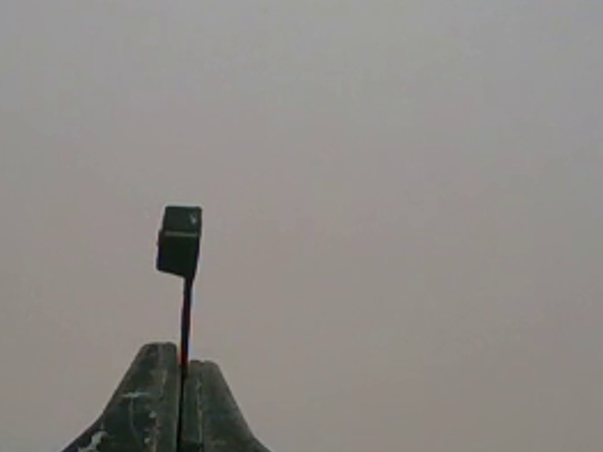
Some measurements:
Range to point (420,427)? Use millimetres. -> 738 mm
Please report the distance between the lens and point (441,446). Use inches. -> 29.5 in
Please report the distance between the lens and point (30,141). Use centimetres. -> 59.6 cm
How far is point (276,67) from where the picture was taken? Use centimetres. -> 60.2 cm
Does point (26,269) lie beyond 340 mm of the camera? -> Yes
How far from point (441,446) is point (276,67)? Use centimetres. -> 34.6 cm
